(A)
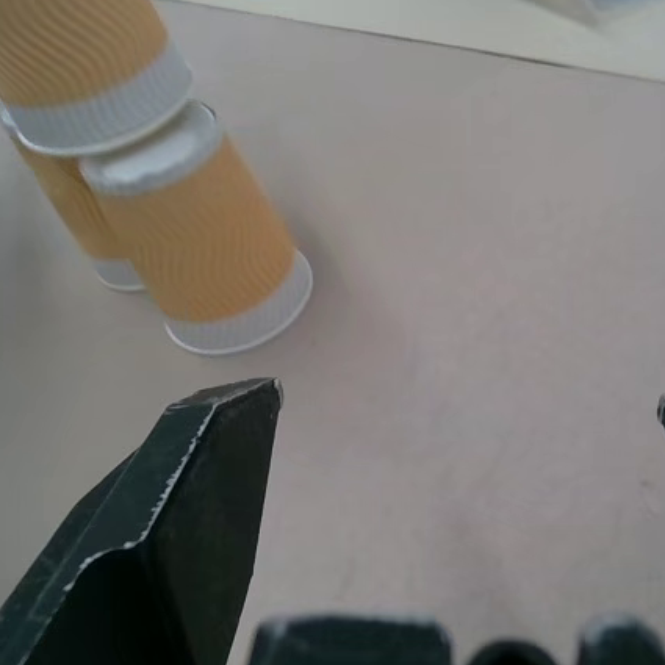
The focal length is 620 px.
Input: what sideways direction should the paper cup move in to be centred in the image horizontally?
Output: right
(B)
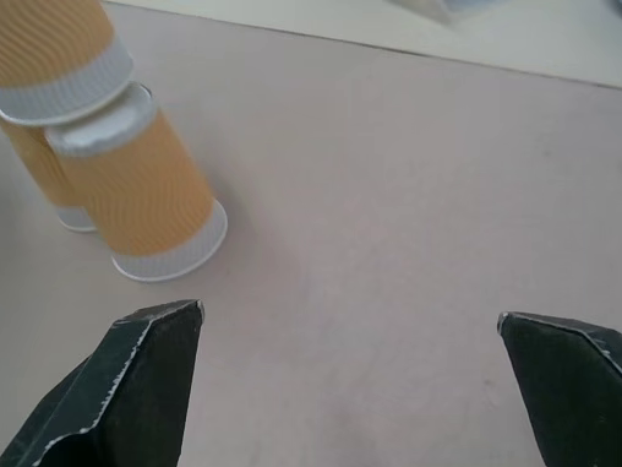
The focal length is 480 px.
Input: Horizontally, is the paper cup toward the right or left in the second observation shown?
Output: left
